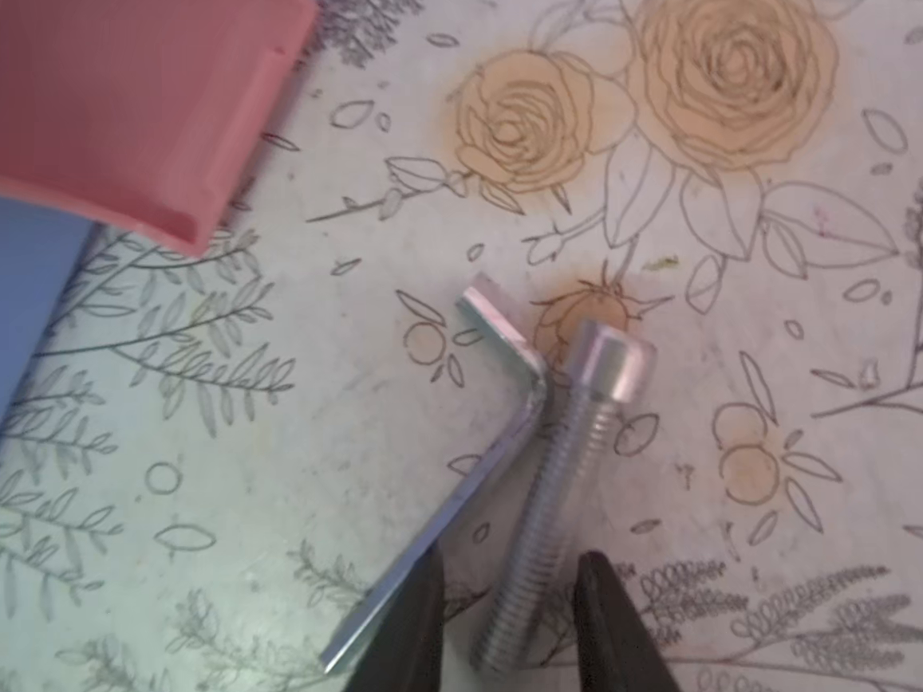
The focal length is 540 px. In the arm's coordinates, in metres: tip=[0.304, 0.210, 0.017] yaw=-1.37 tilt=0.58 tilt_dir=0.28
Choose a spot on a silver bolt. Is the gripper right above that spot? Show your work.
Silver bolt: pixel (561, 470)
Where the gripper would land: (504, 583)
Error right in the image ≈ 0.010 m
Error up in the image ≈ 0.018 m
Image right, in the arm's axes = (cos(yaw), sin(yaw)) = (cos(-1.37), sin(-1.37)) = (0.199, -0.980)
Image up, in the arm's axes = (-sin(yaw), cos(yaw)) = (0.980, 0.199)
Move = error right · image right + error up · image up = 0.010 · (0.199, -0.980) + 0.018 · (0.980, 0.199) = (0.020, -0.006) m
New position = tip + move = (0.304, 0.210) + (0.020, -0.006) = (0.324, 0.204) m
Length of the move = √(0.020² + (-0.006)²) = 0.021 m
Lined up (within 0.02 m)? 0.021 ≥ 0.02, so no
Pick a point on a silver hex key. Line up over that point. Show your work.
Silver hex key: pixel (467, 494)
Where the gripper would land: (504, 583)
Error right in the image ≈ -0.007 m
Error up in the image ≈ 0.014 m
Image right, in the arm's axes = (cos(yaw), sin(yaw)) = (cos(-1.37), sin(-1.37)) = (0.199, -0.980)
Image up, in the arm's axes = (-sin(yaw), cos(yaw)) = (0.980, 0.199)
Move = error right · image right + error up · image up = -0.007 · (0.199, -0.980) + 0.014 · (0.980, 0.199) = (0.012, 0.010) m
New position = tip + move = (0.304, 0.210) + (0.012, 0.010) = (0.316, 0.220) m
Length of the move = √(0.012² + 0.010²) = 0.016 m
Lined up to begin with (within 0.02 m)? 0.016 < 0.02, so yes
